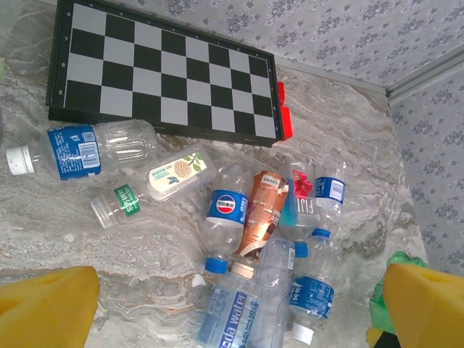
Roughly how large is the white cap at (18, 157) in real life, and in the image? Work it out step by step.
Actual size ≈ 3.0 cm
Opposite edges: (16, 147), (22, 173)
Apparent size = sqrt((22 - 16)^2 + (173 - 147)^2) = 27 px
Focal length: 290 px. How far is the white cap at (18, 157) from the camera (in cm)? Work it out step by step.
Distance from the camera = focal length * actual size / apparent size = 290 * 3.0 / 27 = 32.2 cm
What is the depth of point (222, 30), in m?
0.55
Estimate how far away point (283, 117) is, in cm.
53.3
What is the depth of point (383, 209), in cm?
64.8
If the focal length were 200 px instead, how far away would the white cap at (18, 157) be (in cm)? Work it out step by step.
Distance from the camera = focal length * actual size / apparent size = 200 * 3.0 / 27 = 22.2 cm
